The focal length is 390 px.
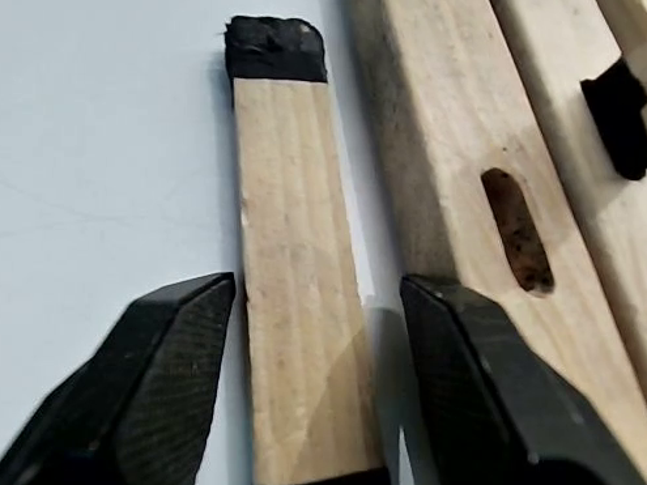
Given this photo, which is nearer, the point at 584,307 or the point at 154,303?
the point at 154,303

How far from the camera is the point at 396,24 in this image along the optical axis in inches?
4.47

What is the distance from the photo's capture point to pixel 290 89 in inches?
4.58

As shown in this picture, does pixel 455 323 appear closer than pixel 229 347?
Yes

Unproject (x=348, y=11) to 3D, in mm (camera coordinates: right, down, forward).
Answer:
(9, -85, 150)

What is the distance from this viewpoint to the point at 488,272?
0.293 feet

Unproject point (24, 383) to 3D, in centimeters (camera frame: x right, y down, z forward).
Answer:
(-6.8, 3.2, 8.8)

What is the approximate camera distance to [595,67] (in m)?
0.12

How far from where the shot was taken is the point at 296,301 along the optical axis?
9.1 cm

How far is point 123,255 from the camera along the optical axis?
102 millimetres

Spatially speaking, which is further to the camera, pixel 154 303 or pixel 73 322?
pixel 73 322

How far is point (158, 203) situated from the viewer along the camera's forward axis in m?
0.11

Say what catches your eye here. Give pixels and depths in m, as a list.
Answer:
- crossbar (285, 179): 0.104 m

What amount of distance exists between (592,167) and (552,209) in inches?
0.69

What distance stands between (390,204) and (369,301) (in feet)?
0.10

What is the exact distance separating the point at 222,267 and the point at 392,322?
0.162ft

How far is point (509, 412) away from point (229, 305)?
0.201 ft

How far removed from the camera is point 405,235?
0.370ft
